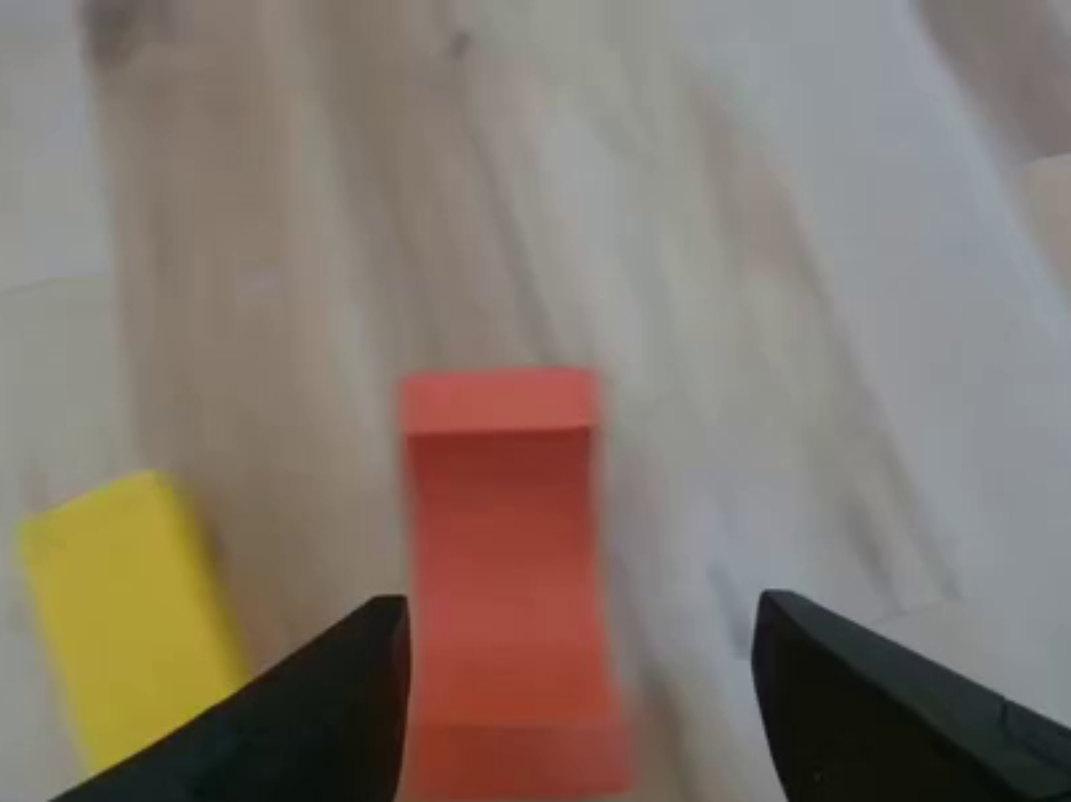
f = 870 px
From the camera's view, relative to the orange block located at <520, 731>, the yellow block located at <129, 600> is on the left.
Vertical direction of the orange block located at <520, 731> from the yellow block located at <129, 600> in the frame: down
